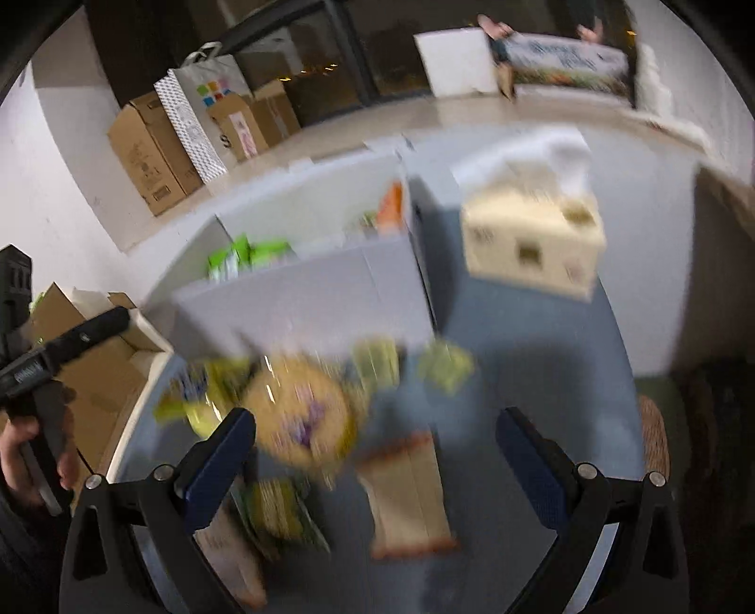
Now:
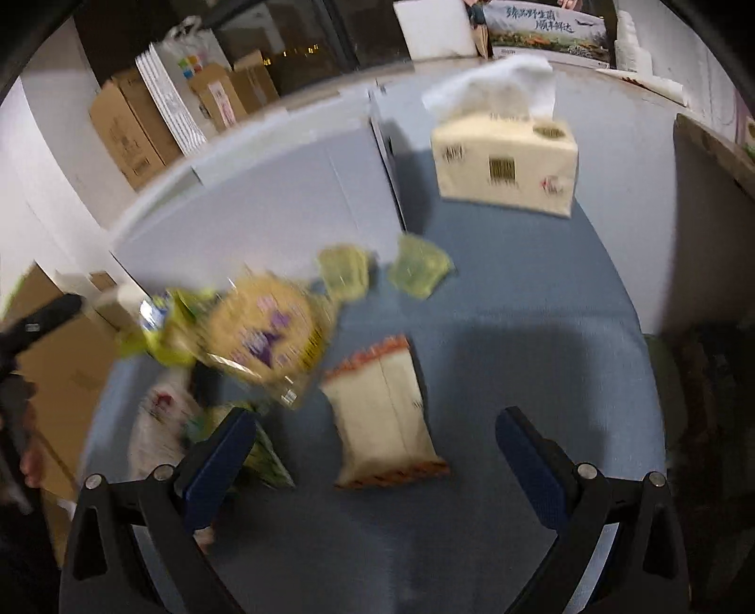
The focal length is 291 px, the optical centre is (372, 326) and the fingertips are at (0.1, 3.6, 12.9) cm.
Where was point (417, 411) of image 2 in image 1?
[438, 499]
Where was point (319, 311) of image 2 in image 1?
[353, 402]
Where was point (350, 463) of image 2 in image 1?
[381, 538]
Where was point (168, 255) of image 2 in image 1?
[201, 325]
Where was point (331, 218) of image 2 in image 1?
[364, 309]
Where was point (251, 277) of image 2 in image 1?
[286, 360]
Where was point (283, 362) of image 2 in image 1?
[321, 451]
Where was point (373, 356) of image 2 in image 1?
[402, 447]
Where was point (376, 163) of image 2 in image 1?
[410, 263]
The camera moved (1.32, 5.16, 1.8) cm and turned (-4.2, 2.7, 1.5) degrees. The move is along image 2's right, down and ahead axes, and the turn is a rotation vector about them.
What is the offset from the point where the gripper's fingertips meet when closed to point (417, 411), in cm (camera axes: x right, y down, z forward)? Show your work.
Match in image 1: (438, 499)
Lens distortion: too large to triangulate
Depth ≈ 14.6 cm
Right of the camera ≈ 2.4 cm
Down from the camera ≈ 4.4 cm
Offset = (right, down, depth) - fingertips = (2.4, 4.4, 14.6) - (0.1, 3.6, 12.9) = (2.3, 0.8, 1.7) cm
Would closing now pinch that exact spot? maybe
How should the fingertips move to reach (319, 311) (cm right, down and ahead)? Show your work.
Match in image 1: (353, 402)
Lens distortion: small
Without the rotation = (353, 402) rotated by (4.2, -2.7, -1.5) degrees = (341, 380)
Parallax in y = 380 - 311 = 69 px
Pixels from centre = 380 - 326 = 54 px
Depth = (focal length · move down - pixels from centre · move ahead) / parallax = (291 · 5.16 - 54 · 1.8) / 69 = (1501.56 - 97.2) / 69 = 1404.36 / 69 = 20.4 cm
Right of the camera = (x - centre x) · depth / focal length = (319 - 372) · 20.4 / 291 = -3.7 cm
Down from the camera = (y - centre y) · depth / focal length = (311 - 326) · 20.4 / 291 = -1.1 cm
Offset = (right, down, depth) - fingertips = (-3.7, -1.1, 20.4) - (0.1, 3.6, 12.9) = (-3.8, -4.7, 7.5) cm
Would closing now pinch that exact spot? no
